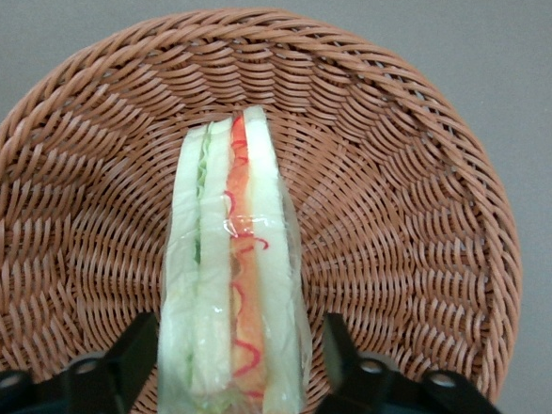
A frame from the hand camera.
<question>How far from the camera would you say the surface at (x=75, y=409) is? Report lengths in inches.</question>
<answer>Looks like 3.4 in.</answer>
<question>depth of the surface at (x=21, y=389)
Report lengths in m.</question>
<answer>Maybe 0.098 m.</answer>
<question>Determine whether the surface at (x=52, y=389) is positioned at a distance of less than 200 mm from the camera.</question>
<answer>yes</answer>
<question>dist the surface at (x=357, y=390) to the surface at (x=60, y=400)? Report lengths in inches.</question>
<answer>Around 3.2 in, point to point.</answer>
